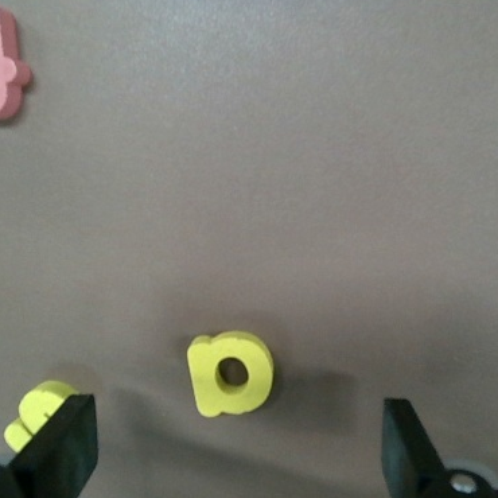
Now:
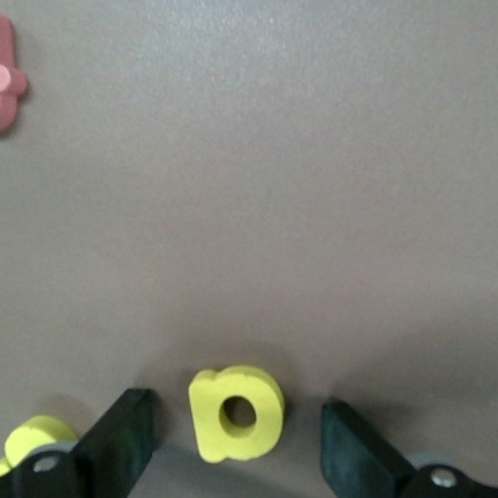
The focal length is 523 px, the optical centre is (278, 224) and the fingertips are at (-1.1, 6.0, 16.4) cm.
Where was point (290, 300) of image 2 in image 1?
[278, 272]
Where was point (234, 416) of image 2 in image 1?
[228, 375]
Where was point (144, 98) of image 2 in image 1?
[142, 89]
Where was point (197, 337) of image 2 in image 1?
[194, 306]
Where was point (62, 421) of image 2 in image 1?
[70, 385]
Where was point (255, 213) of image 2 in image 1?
[244, 193]
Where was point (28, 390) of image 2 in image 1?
[38, 358]
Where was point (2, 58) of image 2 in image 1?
[7, 51]
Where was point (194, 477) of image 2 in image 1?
[194, 431]
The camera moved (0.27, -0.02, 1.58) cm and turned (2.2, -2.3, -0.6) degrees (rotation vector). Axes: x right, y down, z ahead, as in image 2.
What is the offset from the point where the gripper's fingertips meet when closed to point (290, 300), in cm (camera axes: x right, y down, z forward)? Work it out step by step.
Same point in image 1: (278, 272)
Lens distortion: small
Corrected for the turn = (278, 272) rotated by (-2.2, 2.3, 0.6) degrees = (298, 292)
Disparity in x = 298 - 290 = 8 px, too small to triangulate
Depth by eye ≈ 14.6 cm
Right of the camera = (x - centre x) × depth / focal length = (290 - 278) × 14.6 / 523 = 0.3 cm
Down from the camera = (y - centre y) × depth / focal length = (300 - 224) × 14.6 / 523 = 2.1 cm
Offset = (right, down, depth) - fingertips = (0.3, 2.1, 14.6) - (-1.1, 6.0, 16.4) = (1.4, -3.9, -1.8) cm
If I closed now, would that point be between the fingertips? no
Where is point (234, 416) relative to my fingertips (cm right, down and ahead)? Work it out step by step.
Same point in image 1: (228, 375)
Lens distortion: small
Corrected for the turn = (228, 375) rotated by (-2.2, 2.3, 0.6) degrees = (247, 396)
Disparity in y = 396 - 416 = -20 px
Pixels from centre = 396 - 224 = 172 px
Depth = (focal length × move down - pixels from centre × move ahead) / disparity = (523 × (-0.02) - 172 × 1.58) / (-20) = (-10.46 - 271.76) / (-20) = -282.22 / (-20) = 14.1 cm
Right of the camera = (x - centre x) × depth / focal length = (234 - 278) × 14.1 / 523 = -1.2 cm
Down from the camera = (y - centre y) × depth / focal length = (416 - 224) × 14.1 / 523 = 5.2 cm
Offset = (right, down, depth) - fingertips = (-1.2, 5.2, 14.1) - (-1.1, 6.0, 16.4) = (-0.1, -0.8, -2.3) cm
If I closed now, would that point be between the fingertips? maybe
